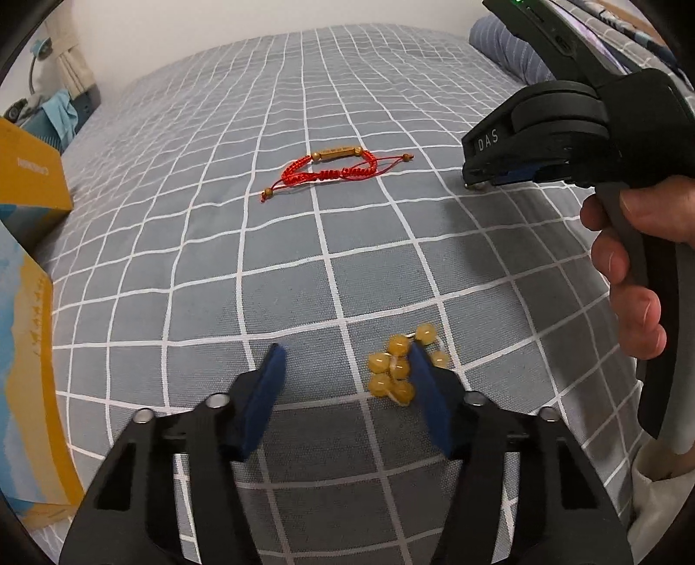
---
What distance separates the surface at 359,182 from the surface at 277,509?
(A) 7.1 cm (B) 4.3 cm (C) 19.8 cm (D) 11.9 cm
(C)
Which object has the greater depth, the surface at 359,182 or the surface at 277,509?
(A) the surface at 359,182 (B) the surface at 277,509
(A)
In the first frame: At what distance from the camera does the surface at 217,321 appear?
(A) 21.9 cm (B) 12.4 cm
(B)
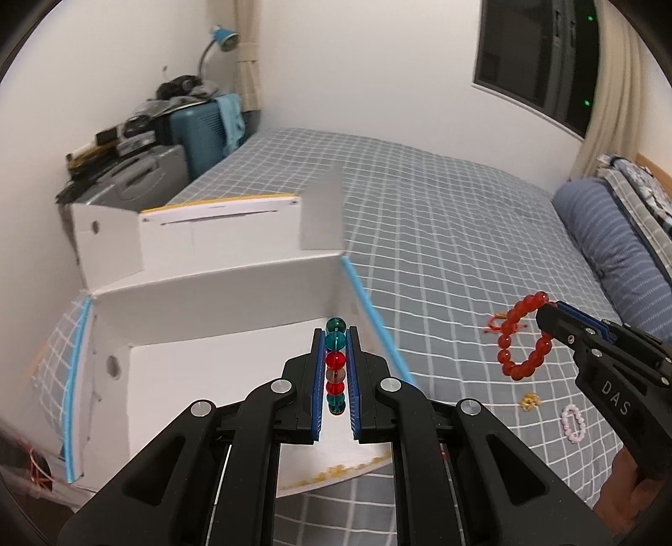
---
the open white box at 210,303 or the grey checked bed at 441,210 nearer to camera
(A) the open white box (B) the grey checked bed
(A)
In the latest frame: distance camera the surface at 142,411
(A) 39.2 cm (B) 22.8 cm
(B)
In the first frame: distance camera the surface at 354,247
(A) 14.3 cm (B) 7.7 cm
(A)
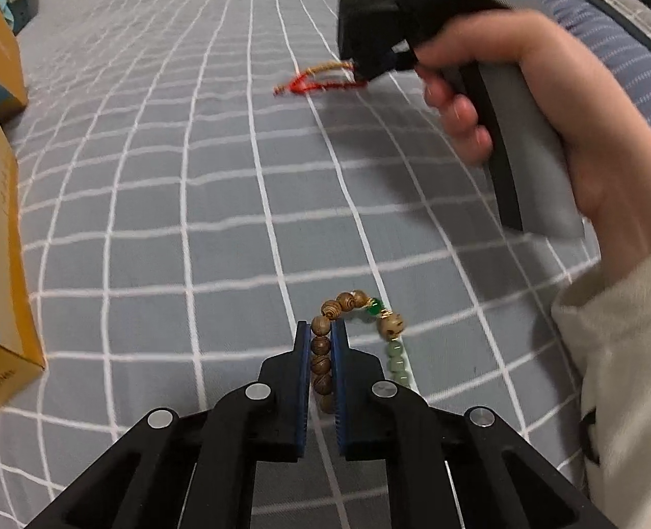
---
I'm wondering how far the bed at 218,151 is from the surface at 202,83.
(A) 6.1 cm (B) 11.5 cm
(B)
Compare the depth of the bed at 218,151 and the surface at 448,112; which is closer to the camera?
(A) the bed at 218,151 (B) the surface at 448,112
(B)
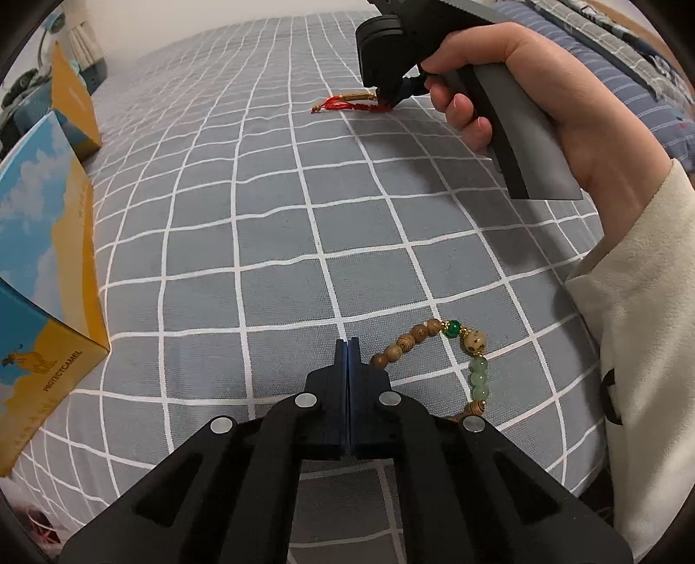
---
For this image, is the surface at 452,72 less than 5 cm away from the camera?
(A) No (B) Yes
(A)
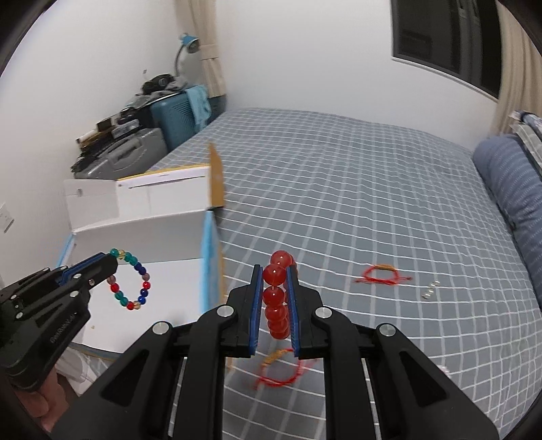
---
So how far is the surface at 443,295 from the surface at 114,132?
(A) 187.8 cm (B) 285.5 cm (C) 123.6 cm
(C)
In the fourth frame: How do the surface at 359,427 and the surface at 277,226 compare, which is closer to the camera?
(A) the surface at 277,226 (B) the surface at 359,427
(B)
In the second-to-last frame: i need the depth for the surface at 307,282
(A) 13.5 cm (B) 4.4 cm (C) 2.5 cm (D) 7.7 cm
(A)
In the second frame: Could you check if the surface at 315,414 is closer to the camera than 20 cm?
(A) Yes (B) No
(A)
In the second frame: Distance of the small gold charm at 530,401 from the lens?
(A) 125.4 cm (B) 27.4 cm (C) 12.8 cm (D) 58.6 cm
(B)
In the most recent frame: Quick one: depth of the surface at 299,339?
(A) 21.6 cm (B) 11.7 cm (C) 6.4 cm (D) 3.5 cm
(C)
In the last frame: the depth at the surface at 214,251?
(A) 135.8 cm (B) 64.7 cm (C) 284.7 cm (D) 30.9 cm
(D)
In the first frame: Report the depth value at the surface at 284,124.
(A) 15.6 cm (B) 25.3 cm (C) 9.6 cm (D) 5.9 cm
(B)
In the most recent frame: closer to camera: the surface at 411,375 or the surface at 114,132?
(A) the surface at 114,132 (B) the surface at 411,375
(B)
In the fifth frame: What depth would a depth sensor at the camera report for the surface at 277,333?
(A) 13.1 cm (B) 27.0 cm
(A)
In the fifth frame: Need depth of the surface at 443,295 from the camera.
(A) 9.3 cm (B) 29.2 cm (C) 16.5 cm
(B)
